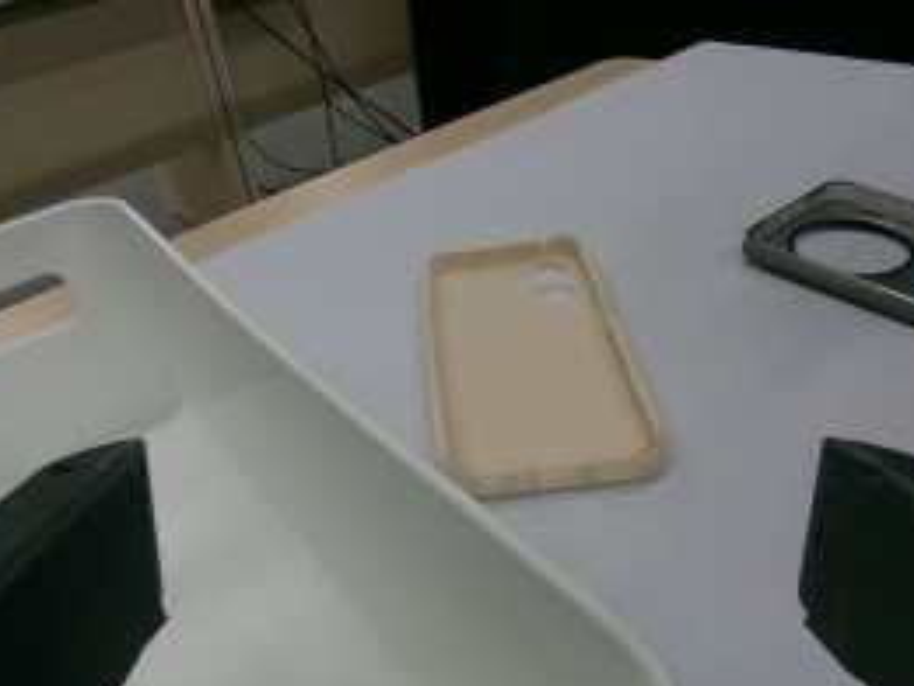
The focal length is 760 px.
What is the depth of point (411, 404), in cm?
32.1
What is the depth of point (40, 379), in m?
0.297
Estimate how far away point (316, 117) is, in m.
1.998
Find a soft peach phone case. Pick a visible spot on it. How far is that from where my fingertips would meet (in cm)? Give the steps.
Where the fingertips would meet: pixel (484, 471), depth ≈ 11.4 cm
Soft peach phone case: pixel (534, 369), depth ≈ 32.7 cm
Ahead = object depth − fingertip depth = 32.7 − 11.4 = 21.3 cm
Right of the fingertips ≈ 3.9 cm
Down from the fingertips ≈ -3.0 cm
Distance = √(ahead² + right² + down²) = √(21.3² + 3.9² + (-3.0)²) = 21.9 cm
